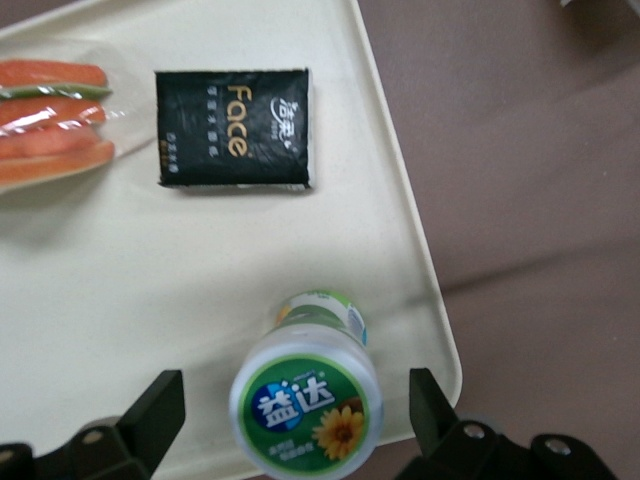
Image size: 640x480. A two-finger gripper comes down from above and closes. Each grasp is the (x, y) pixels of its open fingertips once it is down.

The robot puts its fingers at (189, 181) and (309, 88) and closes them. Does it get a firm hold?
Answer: No

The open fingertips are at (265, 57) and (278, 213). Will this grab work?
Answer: Yes

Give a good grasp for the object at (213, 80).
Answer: [[242, 60], [244, 208]]

